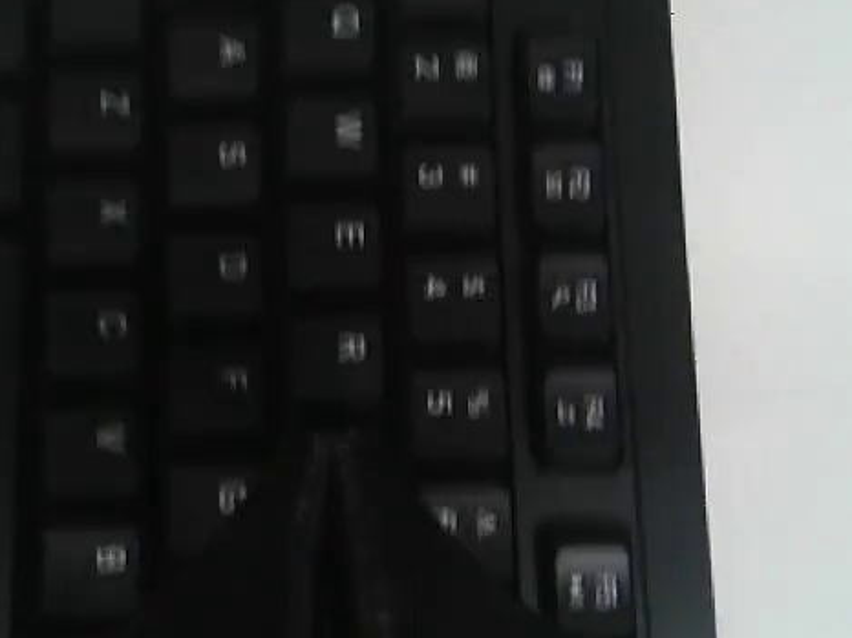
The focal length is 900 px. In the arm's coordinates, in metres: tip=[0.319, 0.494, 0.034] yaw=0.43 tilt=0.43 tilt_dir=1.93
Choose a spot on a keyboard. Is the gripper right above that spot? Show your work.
Keyboard: pixel (231, 158)
Spot straight below the gripper: (321, 518)
Gap right in the image: about -0.015 m
Gap up in the image: about 0.058 m
Image right, in the arm's axes = (cos(yaw), sin(yaw)) = (cos(0.43), sin(0.43)) = (0.909, 0.417)
Image up, in the arm's axes = (-sin(yaw), cos(yaw)) = (-0.417, 0.909)
Move = gap right * image right + gap up * image up = -0.015 * (0.909, 0.417) + 0.058 * (-0.417, 0.909) = (-0.038, 0.046) m
Target = tip + move = (0.319, 0.494) + (-0.038, 0.046) = (0.281, 0.540) m
Length of the move = sqrt((-0.038)^2 + 0.046^2) = 0.060 m
Lined up (within 0.02 m)? 0.060 >= 0.02, so no
